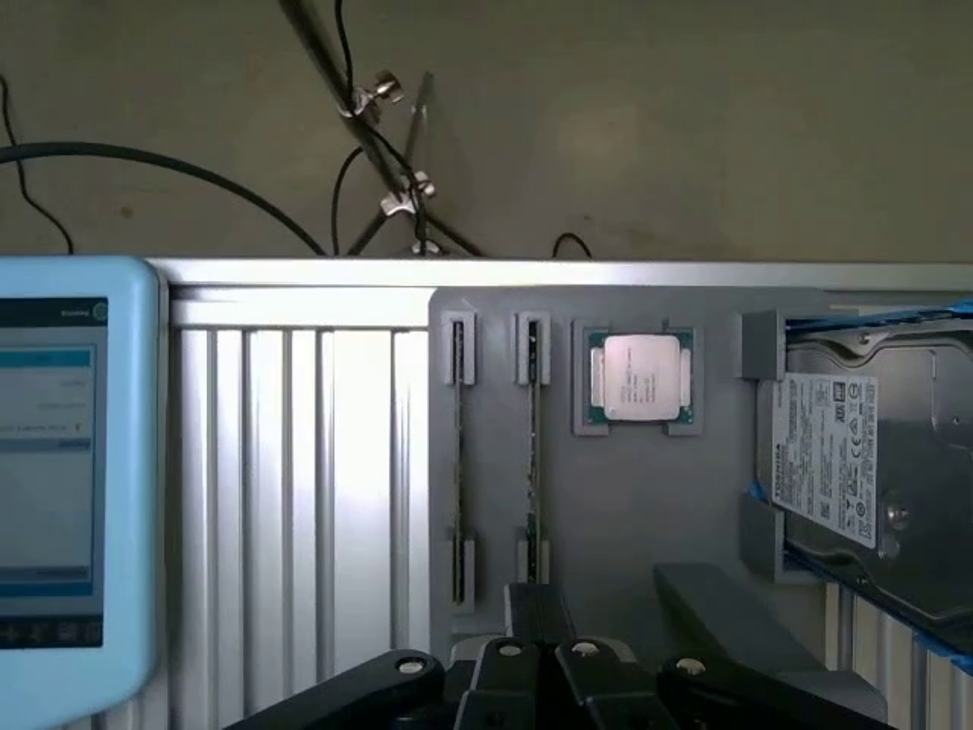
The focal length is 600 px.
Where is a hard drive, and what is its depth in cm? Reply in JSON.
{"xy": [900, 551], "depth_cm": 19.9}
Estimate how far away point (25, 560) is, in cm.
27.9
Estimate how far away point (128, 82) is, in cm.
116.4
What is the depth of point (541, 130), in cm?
117.4
